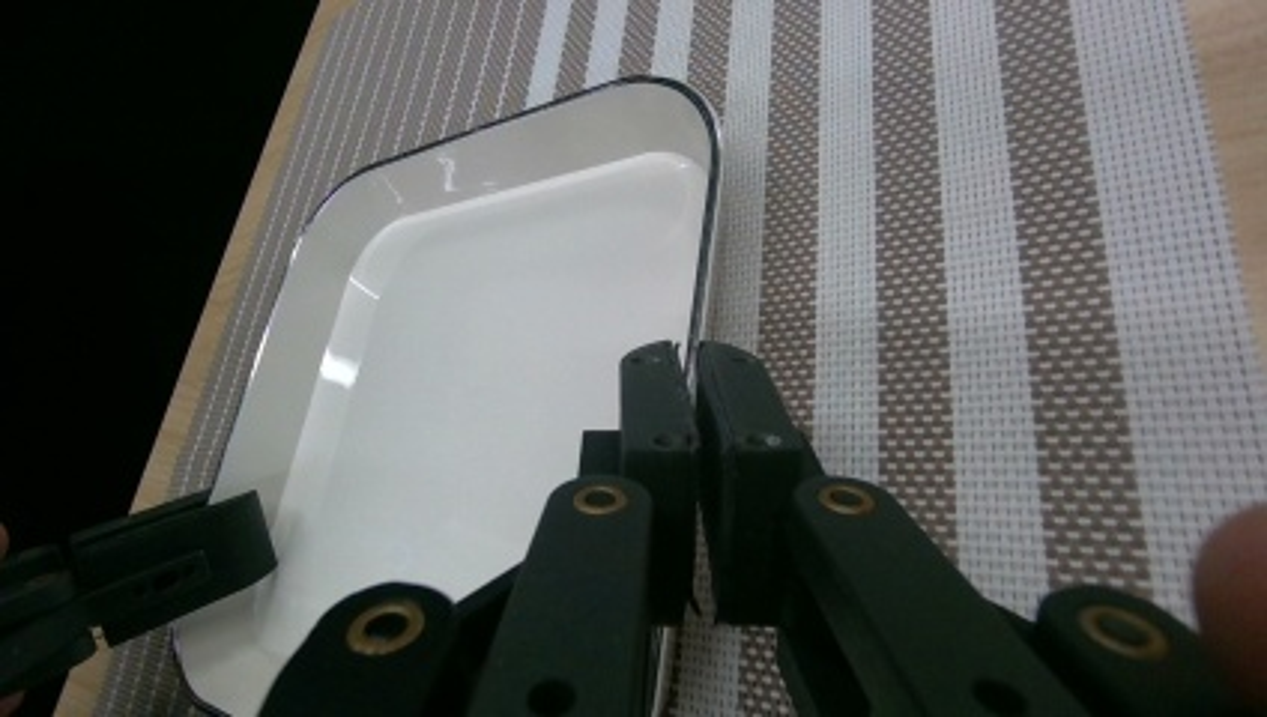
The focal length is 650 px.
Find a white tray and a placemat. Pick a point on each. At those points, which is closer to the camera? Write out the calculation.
White tray: pixel (500, 261), depth ≈ 17.9 cm
Placemat: pixel (978, 291), depth ≈ 10.8 cm
Depths: 10.8 < 17.9
Closer: placemat
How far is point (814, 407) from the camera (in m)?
0.117
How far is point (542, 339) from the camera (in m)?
0.160
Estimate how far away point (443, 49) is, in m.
0.241
